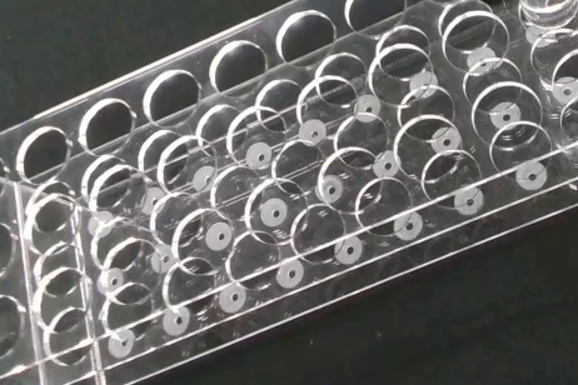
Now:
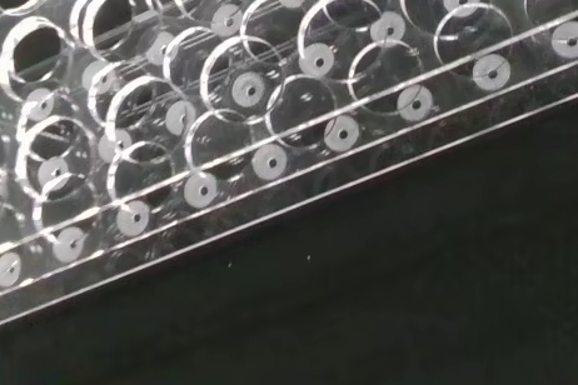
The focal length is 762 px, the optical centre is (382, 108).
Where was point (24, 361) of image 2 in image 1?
out of view
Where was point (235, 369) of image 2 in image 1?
out of view
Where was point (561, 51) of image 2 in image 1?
out of view
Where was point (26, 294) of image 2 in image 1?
[134, 362]
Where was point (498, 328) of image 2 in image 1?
out of view
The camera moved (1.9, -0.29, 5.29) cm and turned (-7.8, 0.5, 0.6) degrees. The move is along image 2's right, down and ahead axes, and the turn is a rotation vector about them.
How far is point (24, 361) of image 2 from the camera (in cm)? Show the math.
In image 1: out of view, so can't triangulate
Depth by eye ≈ 24.6 cm
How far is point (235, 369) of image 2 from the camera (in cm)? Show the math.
In image 1: out of view, so can't triangulate
Depth by eye ≈ 22.7 cm
